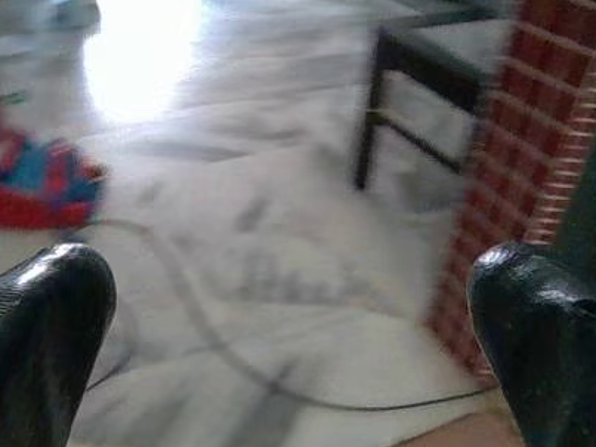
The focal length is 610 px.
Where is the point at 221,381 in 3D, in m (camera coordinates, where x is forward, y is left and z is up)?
(0.984, 0.129, -0.264)

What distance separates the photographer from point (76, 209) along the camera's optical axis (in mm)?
1250

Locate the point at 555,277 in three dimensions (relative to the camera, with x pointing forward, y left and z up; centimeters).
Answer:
(8.3, -3.5, -0.7)

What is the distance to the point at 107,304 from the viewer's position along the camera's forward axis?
9.6 centimetres

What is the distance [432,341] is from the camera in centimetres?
109.0

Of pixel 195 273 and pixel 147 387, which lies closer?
pixel 147 387

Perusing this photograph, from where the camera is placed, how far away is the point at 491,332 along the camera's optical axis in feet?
0.308

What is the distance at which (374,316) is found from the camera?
1131mm

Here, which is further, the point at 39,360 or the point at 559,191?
the point at 559,191

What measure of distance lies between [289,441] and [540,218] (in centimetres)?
48.7

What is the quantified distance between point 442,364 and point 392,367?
8.9cm

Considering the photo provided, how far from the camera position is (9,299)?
0.070m

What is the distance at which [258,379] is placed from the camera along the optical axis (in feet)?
3.255

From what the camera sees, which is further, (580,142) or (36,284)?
(580,142)

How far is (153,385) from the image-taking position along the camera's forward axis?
3.170 feet

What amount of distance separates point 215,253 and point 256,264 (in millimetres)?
91

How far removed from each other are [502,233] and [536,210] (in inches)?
2.95

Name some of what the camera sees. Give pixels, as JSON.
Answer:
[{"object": "dark cable", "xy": [271, 384]}, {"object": "dark chair", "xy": [441, 55]}]
